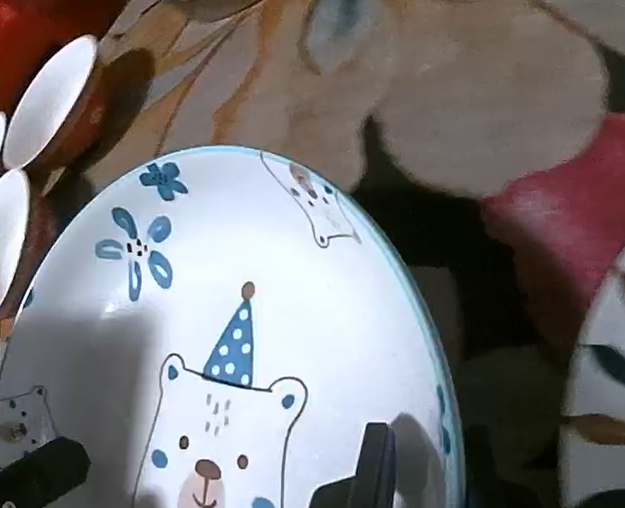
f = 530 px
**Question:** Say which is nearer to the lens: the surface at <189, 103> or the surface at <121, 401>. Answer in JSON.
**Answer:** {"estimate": "surface at <121, 401>"}

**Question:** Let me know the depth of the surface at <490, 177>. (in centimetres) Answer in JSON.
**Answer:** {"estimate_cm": 20.8}

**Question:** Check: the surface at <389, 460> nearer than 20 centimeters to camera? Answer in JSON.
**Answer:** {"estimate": true}

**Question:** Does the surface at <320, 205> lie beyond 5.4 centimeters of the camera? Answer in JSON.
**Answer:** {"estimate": true}

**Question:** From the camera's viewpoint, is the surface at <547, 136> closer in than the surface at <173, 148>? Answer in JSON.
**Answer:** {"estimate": true}

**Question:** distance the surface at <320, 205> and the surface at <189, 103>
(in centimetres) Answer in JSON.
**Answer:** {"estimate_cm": 22.7}

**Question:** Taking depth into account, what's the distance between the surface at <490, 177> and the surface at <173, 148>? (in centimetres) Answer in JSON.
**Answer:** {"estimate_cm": 19.8}

